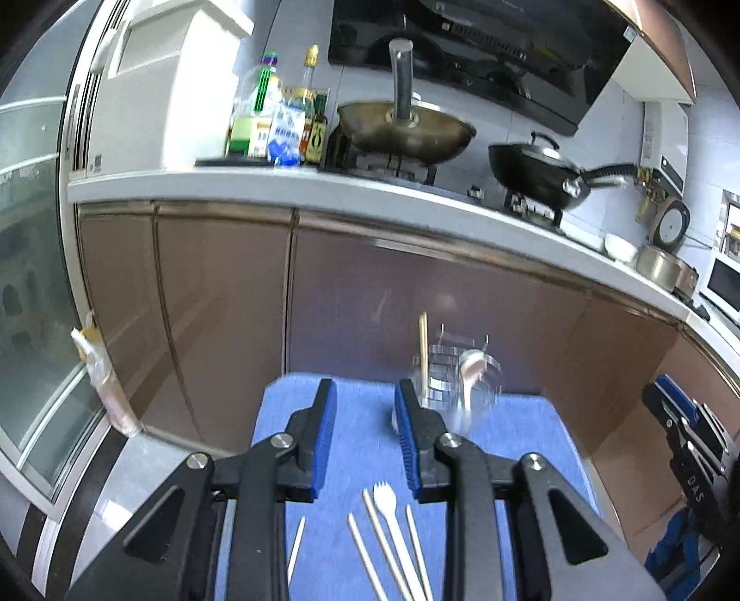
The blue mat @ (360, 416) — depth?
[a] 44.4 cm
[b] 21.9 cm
[a] 44.4 cm
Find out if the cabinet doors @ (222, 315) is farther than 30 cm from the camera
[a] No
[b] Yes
[b] Yes
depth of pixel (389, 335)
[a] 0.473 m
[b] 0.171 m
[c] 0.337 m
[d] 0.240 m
[a] 0.473 m
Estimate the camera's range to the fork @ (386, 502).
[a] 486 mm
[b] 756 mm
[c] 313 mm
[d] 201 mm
[c] 313 mm
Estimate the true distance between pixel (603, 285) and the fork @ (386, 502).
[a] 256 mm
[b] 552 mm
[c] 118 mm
[b] 552 mm
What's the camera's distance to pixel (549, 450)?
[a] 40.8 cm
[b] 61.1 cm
[a] 40.8 cm
